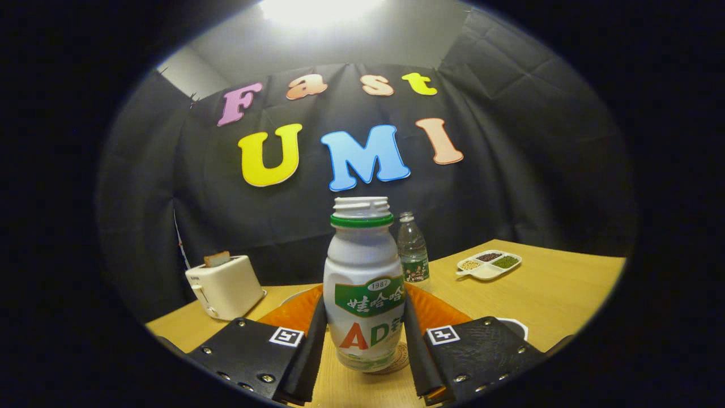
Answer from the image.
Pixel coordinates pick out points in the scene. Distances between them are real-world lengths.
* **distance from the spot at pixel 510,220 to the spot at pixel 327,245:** 88.6 centimetres.
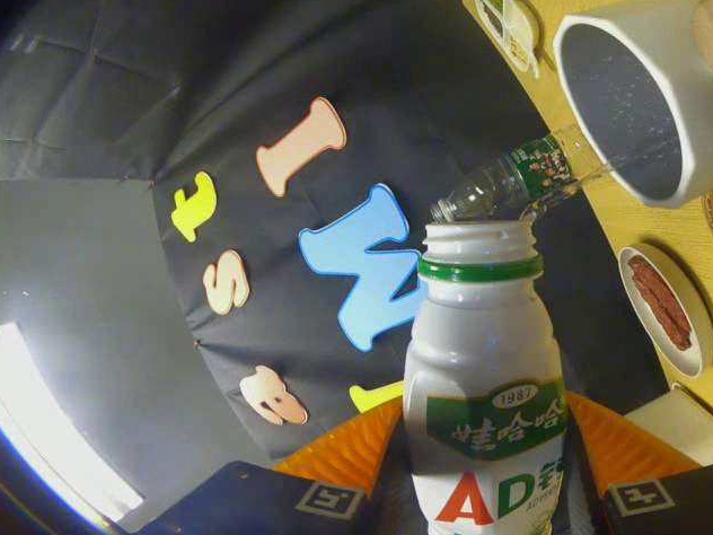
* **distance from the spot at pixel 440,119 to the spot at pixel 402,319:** 53.9 centimetres.
